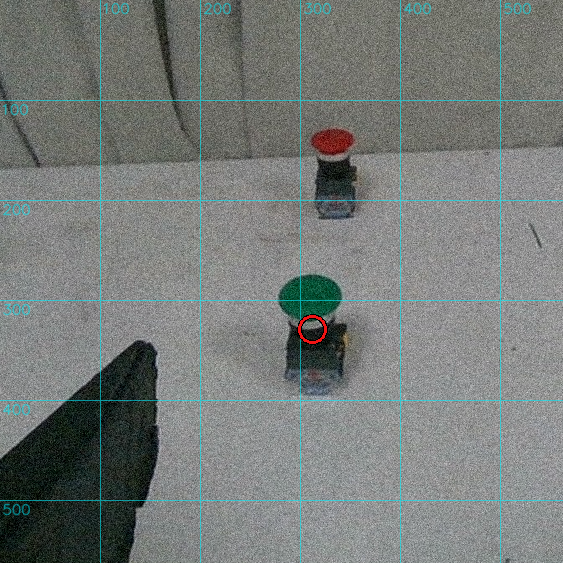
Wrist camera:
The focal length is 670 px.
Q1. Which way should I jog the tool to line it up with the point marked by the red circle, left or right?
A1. left

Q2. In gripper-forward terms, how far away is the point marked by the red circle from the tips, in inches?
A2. 8.9in

